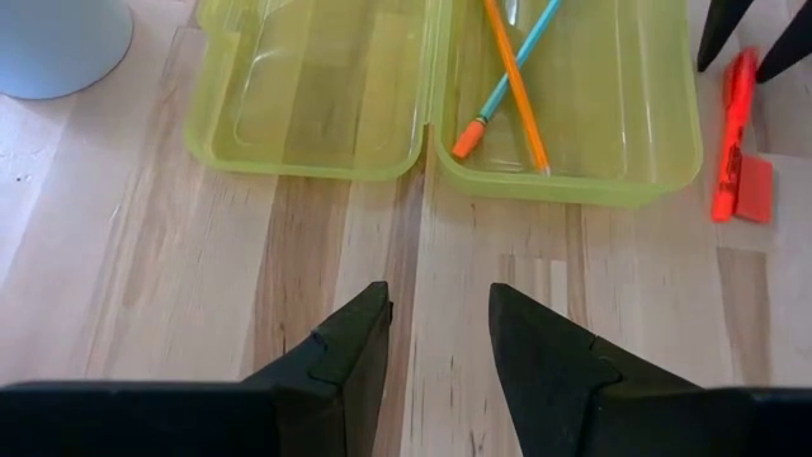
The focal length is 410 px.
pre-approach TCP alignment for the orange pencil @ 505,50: right 5.3 cm, then up 7.6 cm
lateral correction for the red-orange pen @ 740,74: right
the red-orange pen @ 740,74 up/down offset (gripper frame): up 6.2 cm
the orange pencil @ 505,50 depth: 27.0 cm
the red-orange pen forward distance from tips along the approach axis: 20.3 cm
